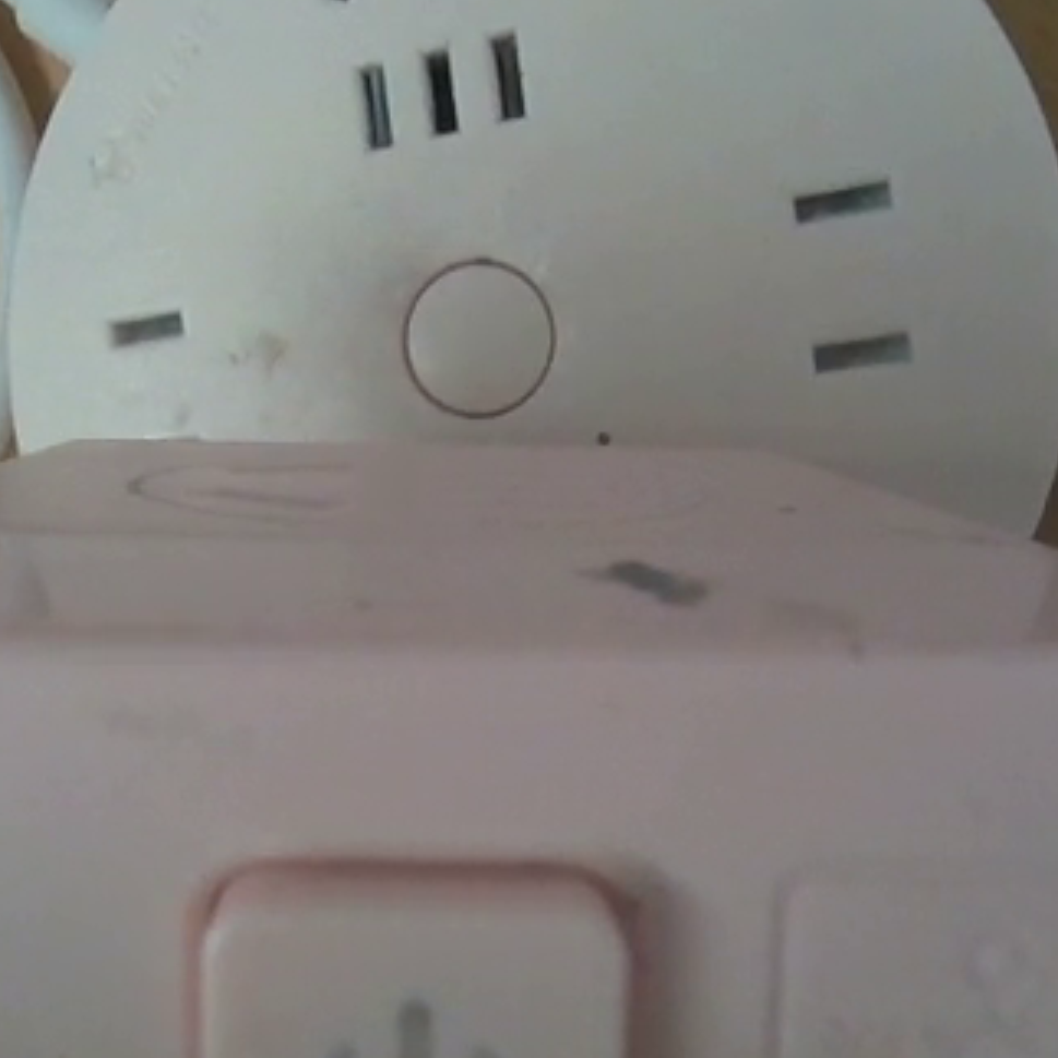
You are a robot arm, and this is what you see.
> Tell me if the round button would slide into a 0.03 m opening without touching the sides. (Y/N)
Y
